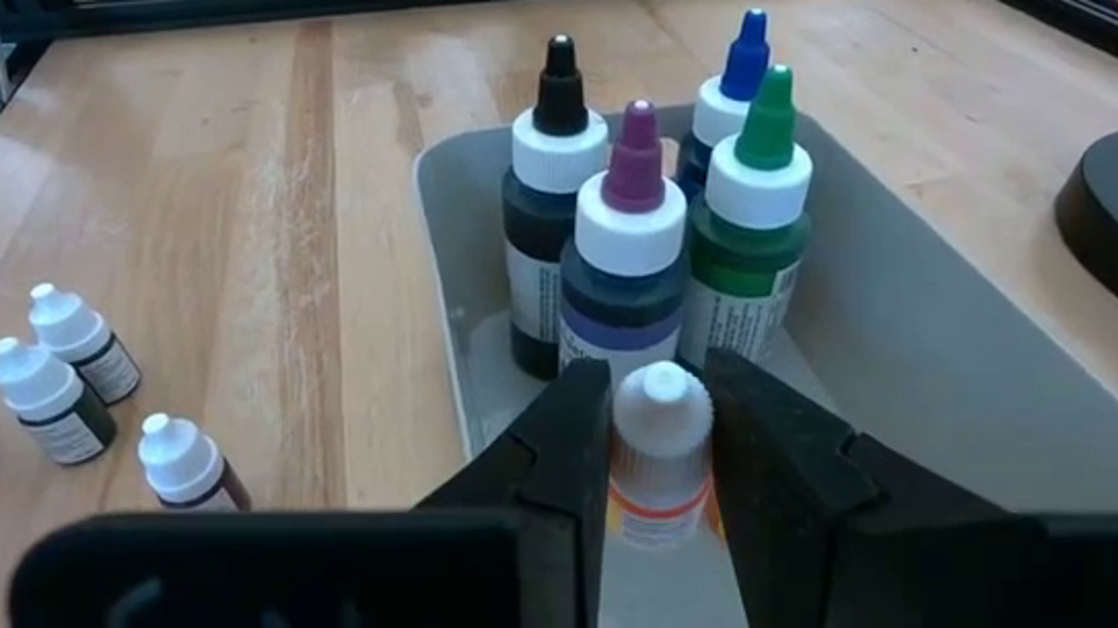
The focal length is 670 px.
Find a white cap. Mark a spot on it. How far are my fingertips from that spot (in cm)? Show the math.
Where the fingertips would meet: at (657, 374), depth: about 10.9 cm
White cap: at (180, 454), depth: about 17.4 cm
Forward = object depth - fingertip depth = 17.4 - 10.9 = 6.5 cm
Right of the fingertips: about -11.9 cm
Down from the fingertips: about 3.2 cm
Straight-line distance = sqrt(forward^2 + right^2 + down^2) = sqrt(6.5^2 + (-11.9)^2 + 3.2^2) = 13.9 cm
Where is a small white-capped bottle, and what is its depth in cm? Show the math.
Pixel: (68, 326)
Edge pixels: (32, 291), (132, 388)
Size in the image = sqrt((132 - 32)^2 + (388 - 291)^2) = 139 px
True size: about 4.6 cm
Distance from the camera = focal length * true size / size in the image = 670 * 4.6 / 139 = 22.2 cm
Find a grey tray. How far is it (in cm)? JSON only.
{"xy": [911, 349], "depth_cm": 20.0}
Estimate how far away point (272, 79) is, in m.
0.419
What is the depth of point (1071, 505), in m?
0.154
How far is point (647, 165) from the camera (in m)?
0.154
